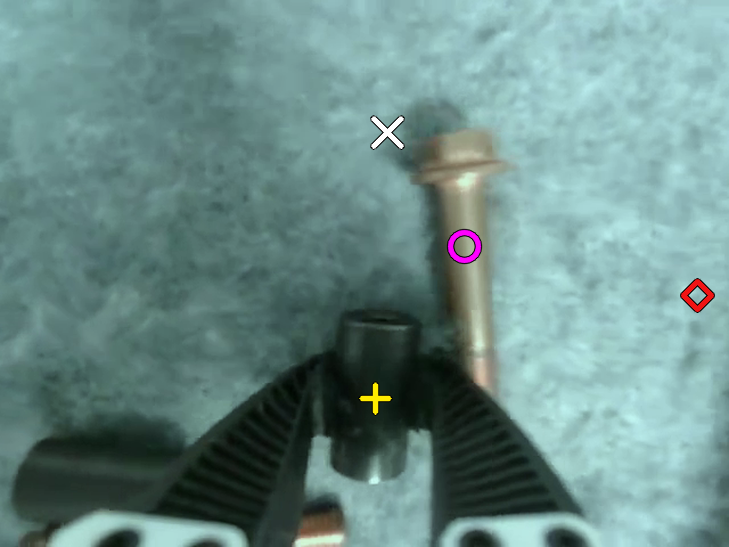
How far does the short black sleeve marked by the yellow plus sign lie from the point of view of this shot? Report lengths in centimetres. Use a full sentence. From the viewpoint of this photo, the short black sleeve marked by the yellow plus sign is 10.4 cm away.
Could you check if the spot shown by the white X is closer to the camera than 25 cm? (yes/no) yes
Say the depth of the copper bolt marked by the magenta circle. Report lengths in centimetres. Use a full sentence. In camera coordinates, the copper bolt marked by the magenta circle has a depth of 10.6 cm.
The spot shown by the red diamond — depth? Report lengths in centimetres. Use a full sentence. Looking through the camera, the spot shown by the red diamond is about 11.6 cm away.
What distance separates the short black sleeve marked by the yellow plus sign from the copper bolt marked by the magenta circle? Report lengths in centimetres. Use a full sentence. A string stretched from the short black sleeve marked by the yellow plus sign to the copper bolt marked by the magenta circle would measure 3.6 cm.
